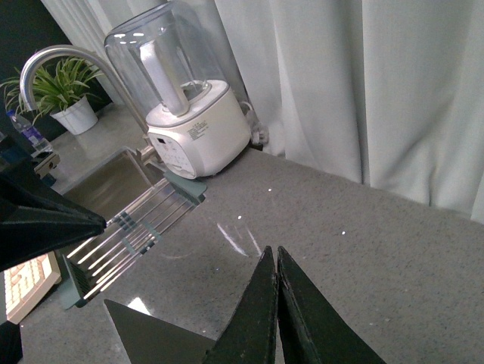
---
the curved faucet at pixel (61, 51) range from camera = 682 mm
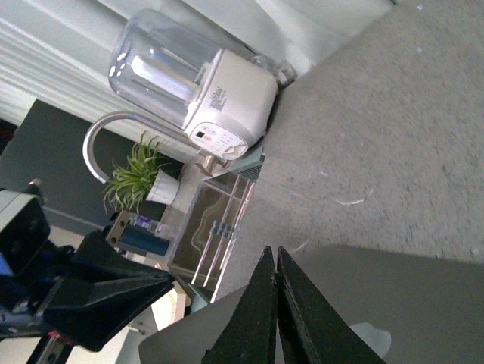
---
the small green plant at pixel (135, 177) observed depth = 1469 mm
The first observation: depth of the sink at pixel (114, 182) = 1084 mm
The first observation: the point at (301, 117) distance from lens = 538 mm
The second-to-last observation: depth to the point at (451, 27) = 318 mm
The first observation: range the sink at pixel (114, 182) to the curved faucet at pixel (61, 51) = 501 mm
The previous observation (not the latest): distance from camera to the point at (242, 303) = 71 mm
